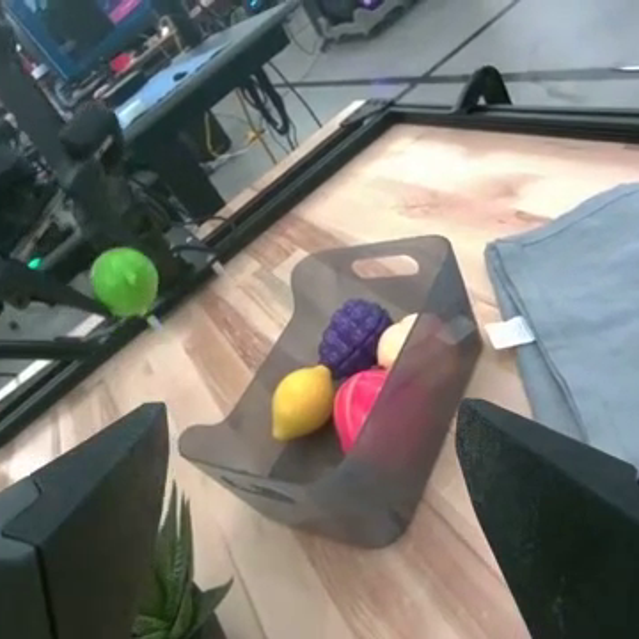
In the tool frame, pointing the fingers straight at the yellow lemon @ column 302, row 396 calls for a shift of 2 centimeters right and 14 centimeters down.
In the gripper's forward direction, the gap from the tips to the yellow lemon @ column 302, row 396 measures 27 centimeters.
